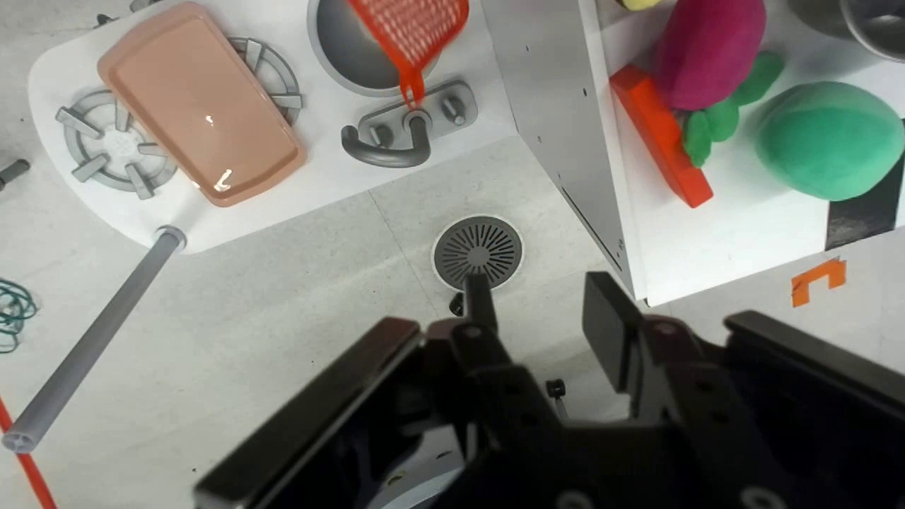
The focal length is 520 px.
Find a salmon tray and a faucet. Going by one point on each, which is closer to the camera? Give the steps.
Salmon tray: pixel (202, 107), depth ≈ 63.4 cm
Faucet: pixel (389, 157), depth ≈ 51.8 cm
Depths: 51.8 < 63.4
Answer: faucet
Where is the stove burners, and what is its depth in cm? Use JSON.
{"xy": [140, 184], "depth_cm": 67.7}
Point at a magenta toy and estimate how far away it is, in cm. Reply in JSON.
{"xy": [711, 54], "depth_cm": 24.1}
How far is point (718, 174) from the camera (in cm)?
33.6
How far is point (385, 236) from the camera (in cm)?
127.3
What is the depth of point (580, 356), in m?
1.552
